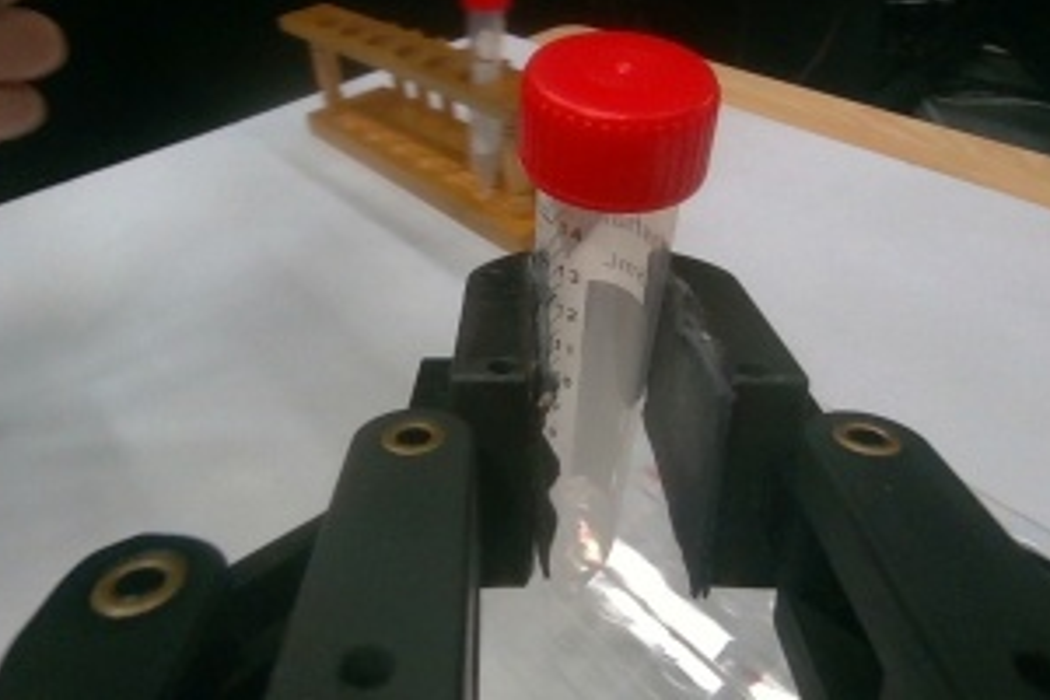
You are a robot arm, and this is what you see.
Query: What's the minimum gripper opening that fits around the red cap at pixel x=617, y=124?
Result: Something like 17 millimetres.
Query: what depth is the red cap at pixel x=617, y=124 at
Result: I'd estimate 61 millimetres.
